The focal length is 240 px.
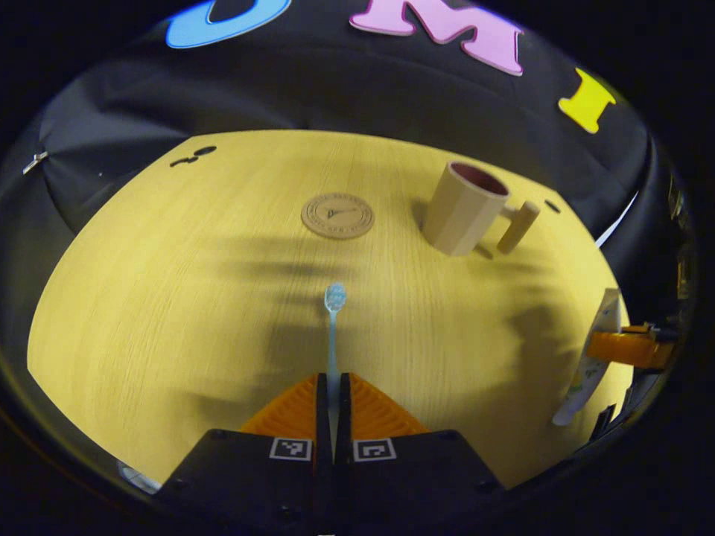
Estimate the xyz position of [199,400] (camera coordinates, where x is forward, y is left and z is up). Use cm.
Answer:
(13.1, 12.4, -12.1)

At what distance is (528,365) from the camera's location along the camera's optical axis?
18.5 cm

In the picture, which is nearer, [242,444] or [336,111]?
[242,444]

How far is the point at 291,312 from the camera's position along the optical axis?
201 mm

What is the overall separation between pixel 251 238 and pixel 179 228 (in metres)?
0.12

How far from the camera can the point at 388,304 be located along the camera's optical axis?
0.22 metres

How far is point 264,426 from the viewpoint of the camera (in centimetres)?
7.3

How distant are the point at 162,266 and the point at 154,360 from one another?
0.412 ft

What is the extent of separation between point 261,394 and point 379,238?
0.712ft

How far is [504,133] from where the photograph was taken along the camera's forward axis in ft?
1.33

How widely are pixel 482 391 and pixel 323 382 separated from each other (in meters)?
0.15

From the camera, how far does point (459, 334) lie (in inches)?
8.03

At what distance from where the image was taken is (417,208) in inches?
12.54

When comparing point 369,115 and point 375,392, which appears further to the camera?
point 369,115

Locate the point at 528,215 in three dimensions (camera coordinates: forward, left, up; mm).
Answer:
(195, -178, 62)

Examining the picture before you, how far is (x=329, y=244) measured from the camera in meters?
0.26

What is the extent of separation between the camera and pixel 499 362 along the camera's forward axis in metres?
0.19

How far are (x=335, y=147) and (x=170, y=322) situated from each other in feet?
1.50

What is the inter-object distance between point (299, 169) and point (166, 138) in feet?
1.47

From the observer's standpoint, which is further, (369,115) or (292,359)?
(369,115)

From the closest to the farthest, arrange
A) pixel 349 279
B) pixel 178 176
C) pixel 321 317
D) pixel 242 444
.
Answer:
pixel 242 444 → pixel 321 317 → pixel 349 279 → pixel 178 176

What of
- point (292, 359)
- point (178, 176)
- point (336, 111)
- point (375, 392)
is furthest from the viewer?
point (336, 111)

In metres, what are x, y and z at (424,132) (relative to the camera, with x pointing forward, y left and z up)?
(0.459, -0.166, 0.359)
